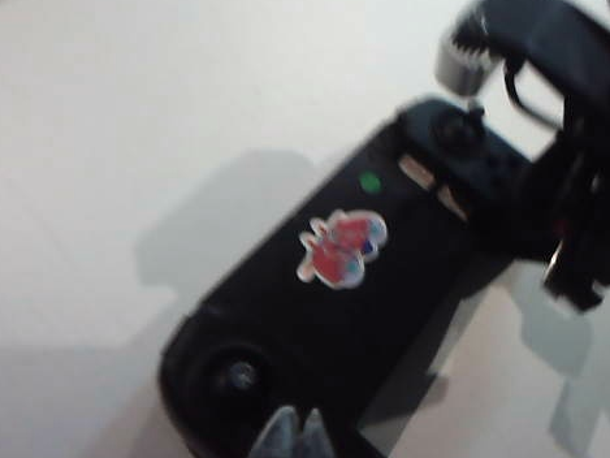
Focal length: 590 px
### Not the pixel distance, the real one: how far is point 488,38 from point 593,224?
8.9 centimeters.

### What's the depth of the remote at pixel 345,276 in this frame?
27.2 centimeters.

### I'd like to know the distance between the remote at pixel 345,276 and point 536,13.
14.1 centimeters.

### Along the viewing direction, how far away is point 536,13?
23.8 centimeters.

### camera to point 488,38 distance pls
23.0 centimeters.

